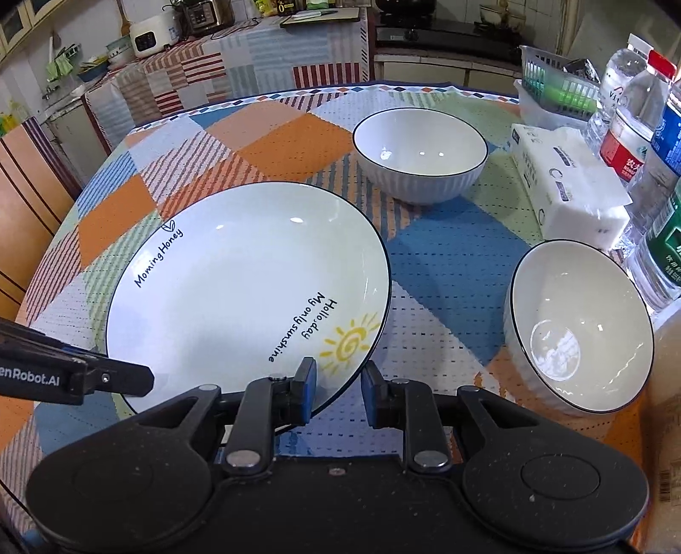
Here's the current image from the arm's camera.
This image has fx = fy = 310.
| additional distance the spot at (267, 152) beyond the spot at (238, 377) (cm) | 17.6 |
| camera range to the spot at (262, 153) (cm) | 35.4 |
| depth to the spot at (311, 453) (cm) | 18.3 |
| the spot at (380, 143) z distance from camera (cm) | 27.3 |
| the spot at (98, 190) to the spot at (311, 453) dist (cm) | 49.7 |
| the spot at (201, 56) distance from lens (cm) | 89.0 |
| sensor-to-spot at (98, 190) distance (cm) | 38.3 |
